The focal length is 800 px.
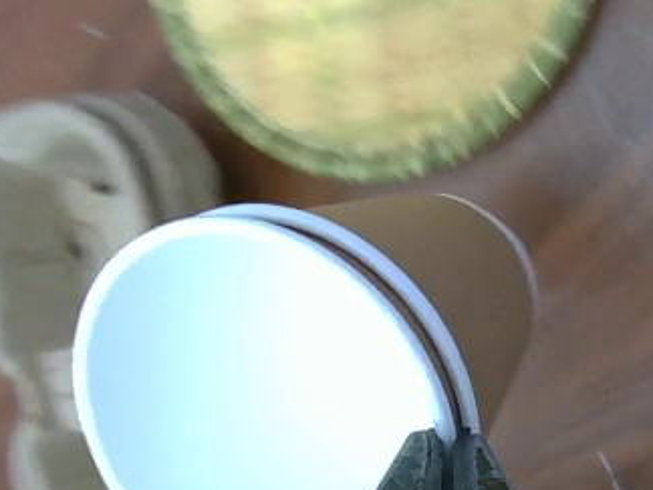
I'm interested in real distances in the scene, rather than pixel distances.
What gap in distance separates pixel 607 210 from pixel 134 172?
0.17 meters

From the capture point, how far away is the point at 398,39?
31.2 cm

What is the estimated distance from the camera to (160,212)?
297 mm

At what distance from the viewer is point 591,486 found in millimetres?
306

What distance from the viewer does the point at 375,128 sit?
0.32 meters

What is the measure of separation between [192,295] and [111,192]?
0.19 metres

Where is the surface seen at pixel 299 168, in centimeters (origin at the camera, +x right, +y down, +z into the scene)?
(-1.0, -3.1, 34.7)

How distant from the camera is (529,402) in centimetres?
31.4

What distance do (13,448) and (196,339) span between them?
1.059ft

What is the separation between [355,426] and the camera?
7.08 inches

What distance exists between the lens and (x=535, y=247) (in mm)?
306

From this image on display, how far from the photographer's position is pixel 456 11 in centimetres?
29.9

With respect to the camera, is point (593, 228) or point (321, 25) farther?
point (321, 25)

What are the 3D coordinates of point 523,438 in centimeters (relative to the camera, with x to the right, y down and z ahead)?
(8.1, 8.0, 31.7)

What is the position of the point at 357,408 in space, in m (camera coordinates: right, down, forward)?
(0.007, 0.037, 0.179)

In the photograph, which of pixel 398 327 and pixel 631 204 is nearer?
pixel 398 327

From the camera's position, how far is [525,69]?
281mm

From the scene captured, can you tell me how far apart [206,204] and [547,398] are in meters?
0.15

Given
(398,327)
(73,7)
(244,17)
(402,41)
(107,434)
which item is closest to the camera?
(398,327)

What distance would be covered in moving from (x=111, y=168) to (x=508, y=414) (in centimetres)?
17.7

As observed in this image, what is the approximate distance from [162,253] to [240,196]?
7.81 inches

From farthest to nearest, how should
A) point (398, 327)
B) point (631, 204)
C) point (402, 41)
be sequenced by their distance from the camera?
point (402, 41) > point (631, 204) > point (398, 327)

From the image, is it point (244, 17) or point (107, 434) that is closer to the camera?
point (107, 434)
